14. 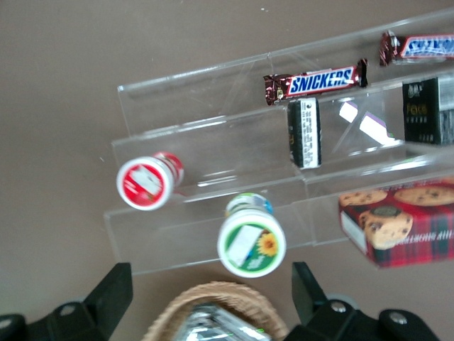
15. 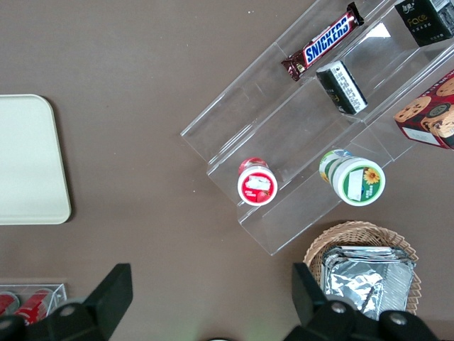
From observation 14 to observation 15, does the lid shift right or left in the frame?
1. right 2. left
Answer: 1
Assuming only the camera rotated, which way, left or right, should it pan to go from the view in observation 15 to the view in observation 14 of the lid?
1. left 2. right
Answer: 2
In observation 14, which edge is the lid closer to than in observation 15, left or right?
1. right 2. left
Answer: 2
